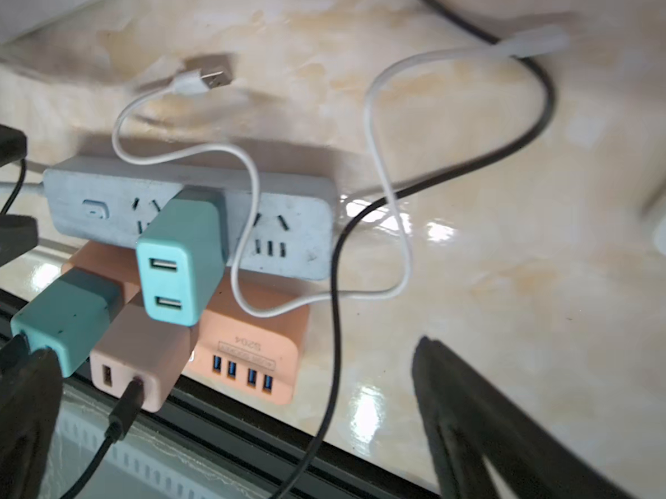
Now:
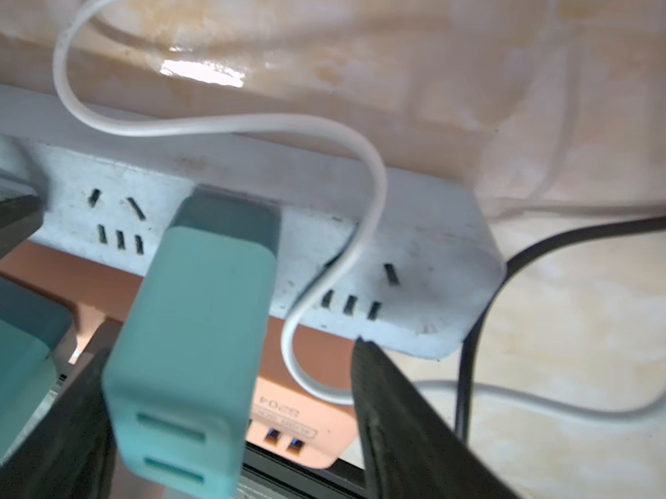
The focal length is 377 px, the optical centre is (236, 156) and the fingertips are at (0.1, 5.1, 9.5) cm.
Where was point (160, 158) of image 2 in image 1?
[168, 177]
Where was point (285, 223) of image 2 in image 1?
[227, 200]
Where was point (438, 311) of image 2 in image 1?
[312, 242]
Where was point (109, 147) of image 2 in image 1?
[140, 174]
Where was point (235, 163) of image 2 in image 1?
[203, 176]
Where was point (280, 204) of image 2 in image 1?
[223, 189]
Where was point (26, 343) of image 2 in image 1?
[94, 298]
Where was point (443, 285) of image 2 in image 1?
[308, 224]
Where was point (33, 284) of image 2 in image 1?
[99, 273]
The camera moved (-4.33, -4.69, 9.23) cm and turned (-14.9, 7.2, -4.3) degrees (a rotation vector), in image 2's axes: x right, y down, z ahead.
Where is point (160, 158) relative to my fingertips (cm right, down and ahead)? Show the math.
Match in image 1: (168, 177)
Lens distortion: small
Corrected for the turn = (168, 177) rotated by (14.9, -7.2, 4.3) degrees = (118, 70)
Disparity in y = 70 - 158 = -88 px
Pixels from centre = 70 - 156 = -86 px
Depth = (focal length * move down - pixels from centre * move ahead) / disparity = (377 * (-4.69) - (-86) * 9.23) / (-88) = (-1768.13 - (-793.78)) / (-88) = -974.35 / (-88) = 11.1 cm
Right of the camera = (x - centre x) * depth / focal length = (160 - 236) * 11.1 / 377 = -2.2 cm
Down from the camera = (y - centre y) * depth / focal length = (158 - 156) * 11.1 / 377 = 0.1 cm
From the fingertips = (right, down, depth) - fingertips = (-2.2, 0.1, 11.1) - (0.1, 5.1, 9.5) = (-2.3, -5.0, 1.6) cm
If I closed now, would that point be between the fingertips? no
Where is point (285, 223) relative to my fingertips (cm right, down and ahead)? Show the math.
Match in image 1: (227, 200)
Lens distortion: small
Corrected for the turn = (227, 200) rotated by (14.9, -7.2, 4.3) degrees = (179, 99)
Disparity in y = 99 - 223 = -124 px
Pixels from centre = 99 - 156 = -57 px
Depth = (focal length * move down - pixels from centre * move ahead) / disparity = (377 * (-4.69) - (-57) * 9.23) / (-124) = (-1768.13 - (-526.11)) / (-124) = -1242.02 / (-124) = 10.0 cm
Right of the camera = (x - centre x) * depth / focal length = (285 - 236) * 10.0 / 377 = 1.3 cm
Down from the camera = (y - centre y) * depth / focal length = (223 - 156) * 10.0 / 377 = 1.8 cm
From the fingertips = (right, down, depth) - fingertips = (1.3, 1.8, 10.0) - (0.1, 5.1, 9.5) = (1.2, -3.3, 0.5) cm
If I closed now, would that point be between the fingertips? no
